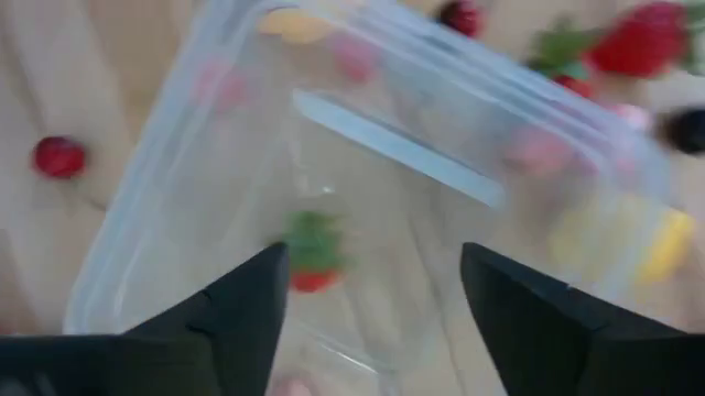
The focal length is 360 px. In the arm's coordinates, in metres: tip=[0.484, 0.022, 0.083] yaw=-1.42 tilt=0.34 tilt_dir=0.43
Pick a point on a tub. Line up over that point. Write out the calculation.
Tub: at (165, 209)
Going straight down, the gripper lands at: (386, 227)
Offset right in the picture ≈ -0.121 m
Offset up in the picture ≈ 0.008 m
Picture right, in the arm's axes = (cos(yaw), sin(yaw)) = (cos(-1.42), sin(-1.42)) = (0.150, -0.989)
Picture up, in the arm's axes = (-sin(yaw), cos(yaw)) = (0.989, 0.150)
Move = offset right × picture right + offset up × picture up = -0.121 × (0.150, -0.989) + 0.008 × (0.989, 0.150) = (-0.010, 0.121) m
Target = tip + move = (0.484, 0.022) + (-0.010, 0.121) = (0.474, 0.143) m
Distance to move = √((-0.010)² + 0.121²) = 0.121 m
Lined up to begin with (within 0.02 m)? 0.121 ≥ 0.02, so no
